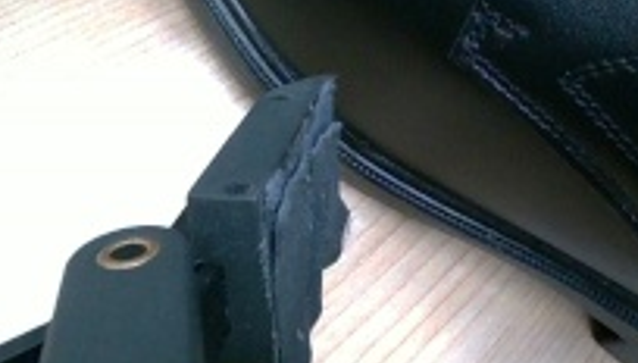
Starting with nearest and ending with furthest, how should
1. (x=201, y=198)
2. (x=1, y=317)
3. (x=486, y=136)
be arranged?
1. (x=201, y=198)
2. (x=486, y=136)
3. (x=1, y=317)

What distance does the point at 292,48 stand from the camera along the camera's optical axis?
0.155 meters

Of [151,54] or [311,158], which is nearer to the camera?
[311,158]

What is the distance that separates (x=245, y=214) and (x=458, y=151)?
69mm

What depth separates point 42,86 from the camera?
162mm

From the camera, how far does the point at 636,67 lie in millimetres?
91

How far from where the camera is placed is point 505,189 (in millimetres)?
132

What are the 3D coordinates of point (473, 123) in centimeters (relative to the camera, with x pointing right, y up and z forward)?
(2.9, 1.1, 12.2)

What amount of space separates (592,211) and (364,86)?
0.054 metres

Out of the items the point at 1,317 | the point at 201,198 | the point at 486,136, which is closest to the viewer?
the point at 201,198

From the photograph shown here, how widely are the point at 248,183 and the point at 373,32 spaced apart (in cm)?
6.1

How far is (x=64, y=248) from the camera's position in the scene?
0.509ft

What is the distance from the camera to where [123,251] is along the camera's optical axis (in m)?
0.077

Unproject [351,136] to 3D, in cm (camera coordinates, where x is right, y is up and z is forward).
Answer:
(0.8, 1.1, 15.8)

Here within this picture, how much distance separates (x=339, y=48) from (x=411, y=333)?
68mm

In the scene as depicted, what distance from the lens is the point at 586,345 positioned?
0.544ft

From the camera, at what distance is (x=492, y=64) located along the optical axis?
0.107m

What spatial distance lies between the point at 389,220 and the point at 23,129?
83 millimetres

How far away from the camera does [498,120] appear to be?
0.115 metres

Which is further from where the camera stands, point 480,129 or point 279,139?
point 480,129

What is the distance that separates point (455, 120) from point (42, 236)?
90 mm

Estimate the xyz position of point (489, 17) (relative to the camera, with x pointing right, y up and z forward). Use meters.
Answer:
(0.027, 0.026, 0.104)

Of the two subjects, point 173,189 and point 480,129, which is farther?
point 173,189
